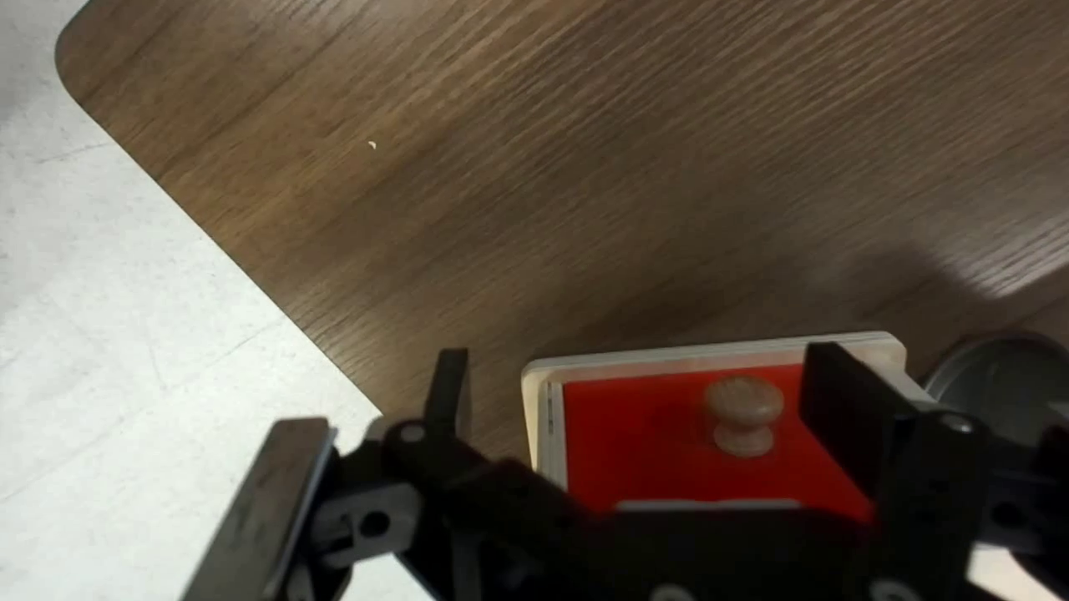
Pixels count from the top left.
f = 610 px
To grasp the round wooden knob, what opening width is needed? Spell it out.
Twenty millimetres.

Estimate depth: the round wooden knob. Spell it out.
One hundred eighty-five millimetres.

